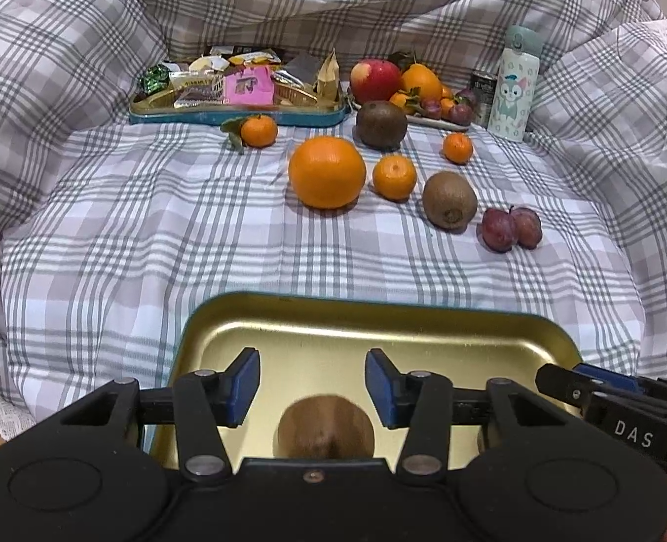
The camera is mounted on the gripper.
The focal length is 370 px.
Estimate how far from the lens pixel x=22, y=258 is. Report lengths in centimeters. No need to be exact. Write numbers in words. Twenty-six centimetres.
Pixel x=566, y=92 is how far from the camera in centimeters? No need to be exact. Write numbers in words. Forty-six centimetres.
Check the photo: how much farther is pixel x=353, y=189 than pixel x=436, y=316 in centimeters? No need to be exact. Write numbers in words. Five centimetres.
